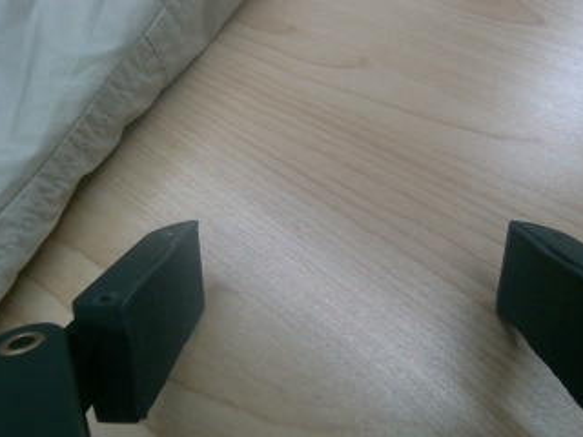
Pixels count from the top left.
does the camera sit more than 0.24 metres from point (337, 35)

no

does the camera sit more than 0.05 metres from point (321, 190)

yes

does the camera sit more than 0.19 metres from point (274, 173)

no

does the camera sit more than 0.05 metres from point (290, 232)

yes

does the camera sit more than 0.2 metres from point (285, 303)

no

